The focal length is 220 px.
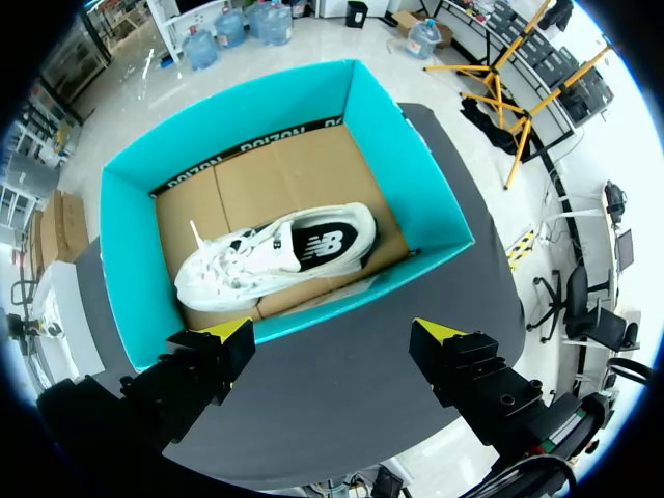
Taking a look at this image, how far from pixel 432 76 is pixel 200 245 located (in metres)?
2.290

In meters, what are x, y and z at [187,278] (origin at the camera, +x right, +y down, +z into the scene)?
(-0.194, 0.045, 0.243)

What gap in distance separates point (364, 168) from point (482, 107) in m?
2.141

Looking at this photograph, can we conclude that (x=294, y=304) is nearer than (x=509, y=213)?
Yes

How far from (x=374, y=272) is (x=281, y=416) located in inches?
11.85

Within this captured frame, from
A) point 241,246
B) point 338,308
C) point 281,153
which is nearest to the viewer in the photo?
point 338,308

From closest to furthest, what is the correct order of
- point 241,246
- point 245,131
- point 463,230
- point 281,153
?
point 463,230
point 241,246
point 245,131
point 281,153

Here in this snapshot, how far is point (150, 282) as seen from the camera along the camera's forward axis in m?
0.239

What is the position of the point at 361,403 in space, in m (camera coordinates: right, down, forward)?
(0.048, 0.274, 0.306)

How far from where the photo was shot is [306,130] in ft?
1.161

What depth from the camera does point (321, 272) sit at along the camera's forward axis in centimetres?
23.4

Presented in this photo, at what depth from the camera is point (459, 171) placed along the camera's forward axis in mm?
391

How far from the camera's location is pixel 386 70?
55.43 inches

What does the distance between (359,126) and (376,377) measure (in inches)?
16.40

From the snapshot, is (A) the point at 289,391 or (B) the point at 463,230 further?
(A) the point at 289,391

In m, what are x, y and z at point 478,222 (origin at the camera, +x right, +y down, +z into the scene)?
(0.296, -0.045, 0.378)

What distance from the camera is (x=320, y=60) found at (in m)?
1.356

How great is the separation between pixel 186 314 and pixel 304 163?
1.061 ft

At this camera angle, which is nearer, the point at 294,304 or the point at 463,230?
the point at 463,230

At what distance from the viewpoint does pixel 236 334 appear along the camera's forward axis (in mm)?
87

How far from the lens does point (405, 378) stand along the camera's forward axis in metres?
0.320

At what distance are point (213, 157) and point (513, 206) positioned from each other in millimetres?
1941

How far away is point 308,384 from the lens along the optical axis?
0.303m
